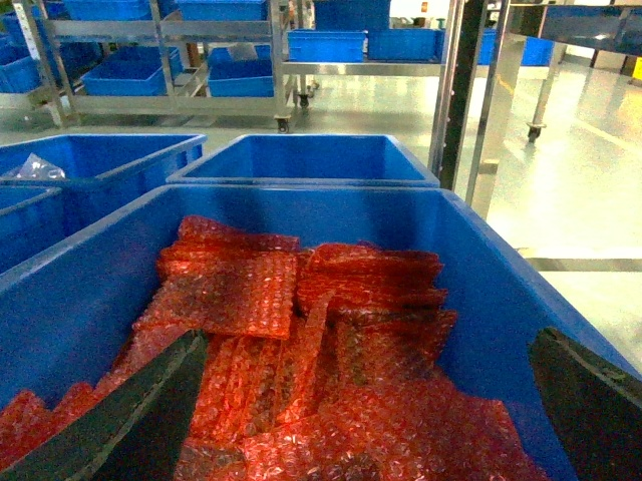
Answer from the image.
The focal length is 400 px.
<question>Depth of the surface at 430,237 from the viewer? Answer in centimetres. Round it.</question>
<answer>The camera is 48 cm from the surface at 430,237.</answer>
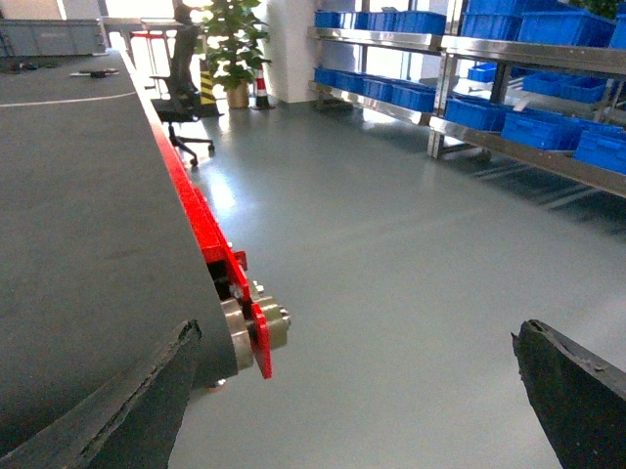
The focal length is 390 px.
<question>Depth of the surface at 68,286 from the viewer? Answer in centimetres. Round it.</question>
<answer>The camera is 47 cm from the surface at 68,286.</answer>
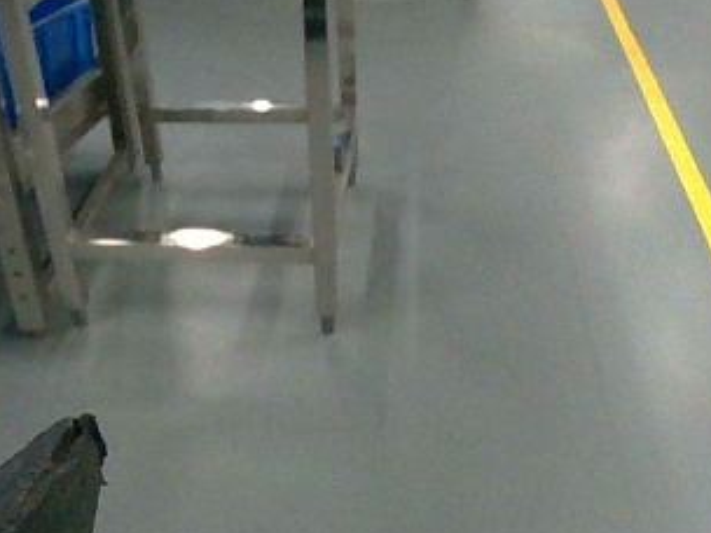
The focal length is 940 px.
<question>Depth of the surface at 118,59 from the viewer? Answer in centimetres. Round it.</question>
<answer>The camera is 207 cm from the surface at 118,59.</answer>
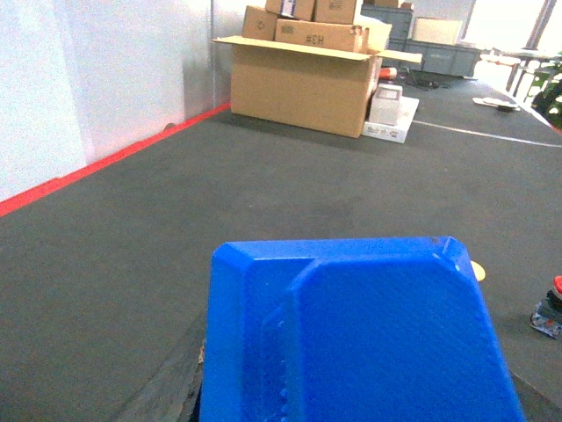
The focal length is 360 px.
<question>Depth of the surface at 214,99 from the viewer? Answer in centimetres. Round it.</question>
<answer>The camera is 130 cm from the surface at 214,99.</answer>
